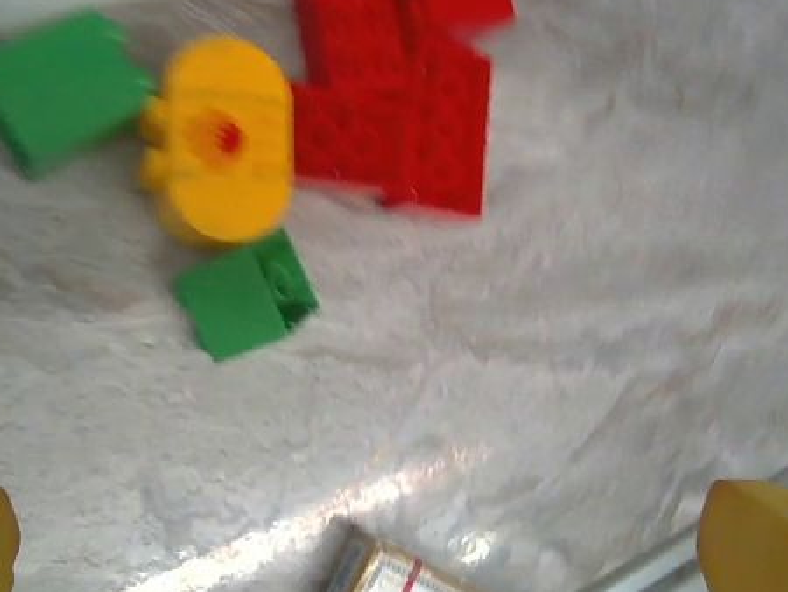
> Which horizontal direction in the camera image points from the small green brick located at (244, 296) toward the loose green brick located at (58, 86): left or right?
left
> Suppose a bug flipped the camera feed horizontally. Would the loose green brick located at (58, 86) then show up to the right or left of the small green brick located at (244, 296)?
right
